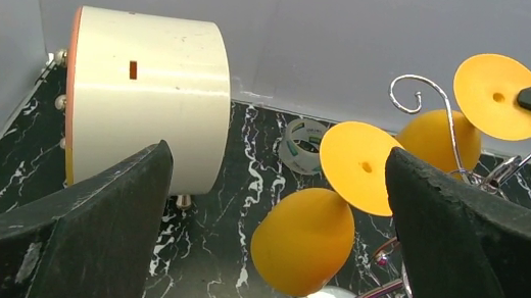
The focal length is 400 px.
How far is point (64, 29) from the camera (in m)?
0.727
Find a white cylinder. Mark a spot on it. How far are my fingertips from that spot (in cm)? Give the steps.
Where the fingertips would meet: pixel (276, 155), depth ≈ 14.9 cm
White cylinder: pixel (149, 76), depth ≈ 42.8 cm
Forward = object depth − fingertip depth = 42.8 − 14.9 = 27.9 cm
Right of the fingertips ≈ -14.0 cm
Down from the fingertips ≈ -5.0 cm
Total distance = √(forward² + right² + down²) = √(27.9² + (-14.0)² + (-5.0)²) = 31.6 cm
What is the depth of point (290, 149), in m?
0.693
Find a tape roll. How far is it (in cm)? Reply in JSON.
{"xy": [303, 133], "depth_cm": 75.5}
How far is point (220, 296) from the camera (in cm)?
51.1
